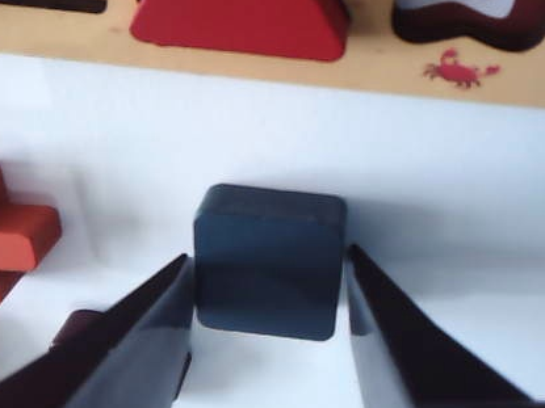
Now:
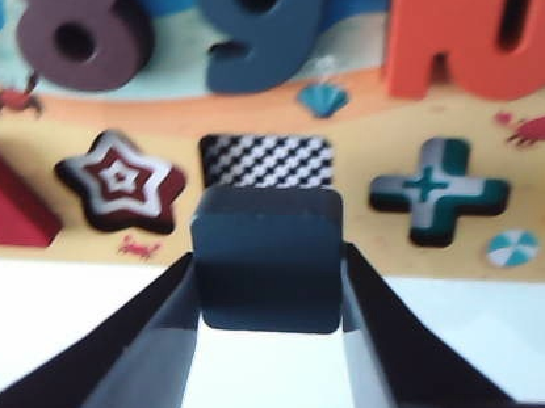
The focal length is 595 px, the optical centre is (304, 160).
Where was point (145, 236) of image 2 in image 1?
[478, 53]
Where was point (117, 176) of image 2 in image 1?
out of view
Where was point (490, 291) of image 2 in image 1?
out of view
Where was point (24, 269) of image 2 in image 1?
[252, 93]
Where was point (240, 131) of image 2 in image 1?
out of view
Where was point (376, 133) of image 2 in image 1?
out of view
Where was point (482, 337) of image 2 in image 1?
out of view
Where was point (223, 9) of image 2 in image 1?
out of view
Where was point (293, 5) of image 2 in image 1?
out of view
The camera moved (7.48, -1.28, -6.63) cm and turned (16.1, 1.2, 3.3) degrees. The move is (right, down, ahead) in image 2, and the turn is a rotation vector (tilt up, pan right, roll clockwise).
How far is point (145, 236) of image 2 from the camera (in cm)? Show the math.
Same point in image 1: (478, 53)
Lens distortion: small
Without the rotation = (478, 53) rotated by (-16.1, -1.2, -3.3) degrees = (461, 212)
Parallax in x = 461 - 145 = 316 px
Pixels from centre = 461 - 304 = 157 px
Depth = (focal length * move right - pixels from centre * move ahead) / parallax = (595 * 7.48 - 157 * (-6.63)) / 316 = (4450.6 - (-1040.91)) / 316 = 5491.51 / 316 = 17.4 cm
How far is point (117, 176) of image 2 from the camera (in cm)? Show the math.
Same point in image 1: out of view, so can't triangulate
Estimated depth: about 16.8 cm
